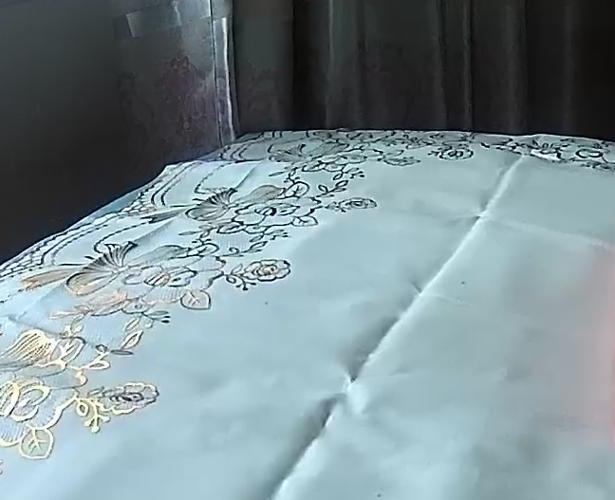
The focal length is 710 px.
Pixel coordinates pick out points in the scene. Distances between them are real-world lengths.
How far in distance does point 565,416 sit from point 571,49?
1.043m

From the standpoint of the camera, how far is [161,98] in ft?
2.495

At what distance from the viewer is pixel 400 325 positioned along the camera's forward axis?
29.8 cm

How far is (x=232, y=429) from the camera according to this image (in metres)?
0.243

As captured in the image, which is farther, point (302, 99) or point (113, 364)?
point (302, 99)

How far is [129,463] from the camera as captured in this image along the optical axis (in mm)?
231

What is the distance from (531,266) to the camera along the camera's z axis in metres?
0.341

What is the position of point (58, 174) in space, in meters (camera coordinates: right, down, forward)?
(-0.292, -0.095, 0.793)

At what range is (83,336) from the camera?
32.5 centimetres

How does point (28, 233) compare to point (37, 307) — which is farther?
point (28, 233)

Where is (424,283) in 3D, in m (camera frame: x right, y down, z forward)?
(0.056, 0.016, 0.336)

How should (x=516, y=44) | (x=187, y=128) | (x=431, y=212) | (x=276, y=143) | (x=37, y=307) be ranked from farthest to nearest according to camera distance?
(x=516, y=44)
(x=187, y=128)
(x=276, y=143)
(x=431, y=212)
(x=37, y=307)

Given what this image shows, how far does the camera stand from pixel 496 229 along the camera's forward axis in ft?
1.298

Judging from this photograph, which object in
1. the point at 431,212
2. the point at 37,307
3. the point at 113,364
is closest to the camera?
the point at 113,364

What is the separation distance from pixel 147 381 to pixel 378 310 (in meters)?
0.106

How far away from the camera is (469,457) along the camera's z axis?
21.1 cm

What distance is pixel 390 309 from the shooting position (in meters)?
0.313

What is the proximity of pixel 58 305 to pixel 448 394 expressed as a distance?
0.220 meters

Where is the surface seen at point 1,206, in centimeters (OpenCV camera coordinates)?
(-35.1, -6.0, 75.9)

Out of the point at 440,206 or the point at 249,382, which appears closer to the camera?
the point at 249,382

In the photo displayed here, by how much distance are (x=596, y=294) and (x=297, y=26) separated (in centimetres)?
53.3

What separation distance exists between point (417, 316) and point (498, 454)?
100mm

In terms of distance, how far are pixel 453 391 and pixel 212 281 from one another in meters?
0.161
